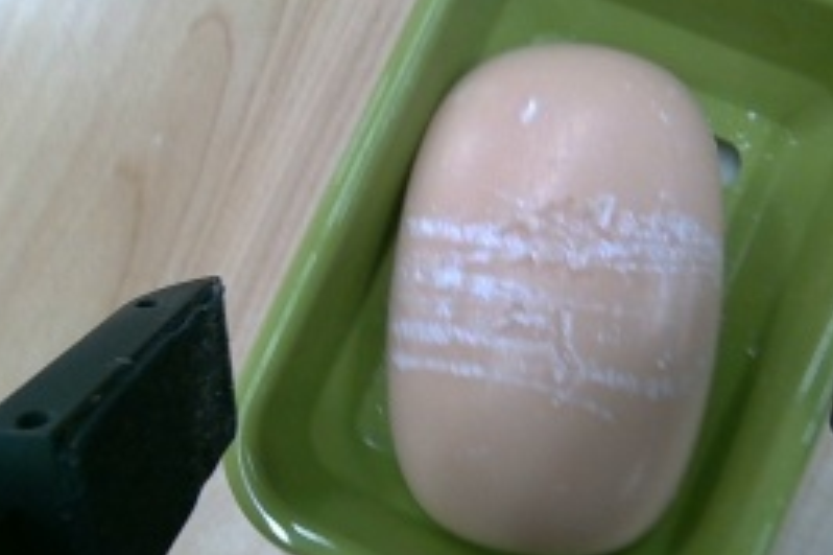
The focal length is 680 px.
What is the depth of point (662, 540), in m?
0.127
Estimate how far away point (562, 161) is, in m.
0.112
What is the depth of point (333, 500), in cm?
12.9
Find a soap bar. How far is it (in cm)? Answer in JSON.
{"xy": [558, 290], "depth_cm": 11.0}
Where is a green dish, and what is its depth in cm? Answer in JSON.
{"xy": [812, 58], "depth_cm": 12.6}
